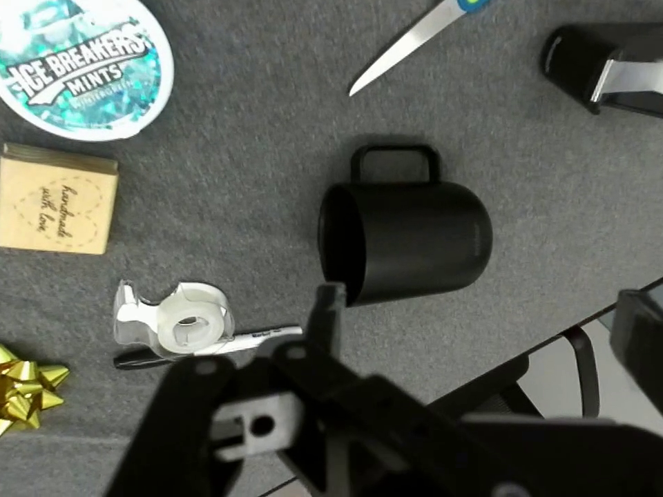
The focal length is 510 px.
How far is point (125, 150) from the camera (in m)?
0.290
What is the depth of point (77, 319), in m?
0.340
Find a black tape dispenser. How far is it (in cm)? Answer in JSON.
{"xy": [652, 72], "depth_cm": 33.1}
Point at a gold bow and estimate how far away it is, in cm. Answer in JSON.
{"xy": [3, 389], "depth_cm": 32.2}
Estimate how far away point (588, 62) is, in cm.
31.5
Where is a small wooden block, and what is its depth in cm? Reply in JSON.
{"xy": [54, 201], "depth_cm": 26.6}
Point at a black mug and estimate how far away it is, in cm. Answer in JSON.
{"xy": [424, 237], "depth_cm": 31.9}
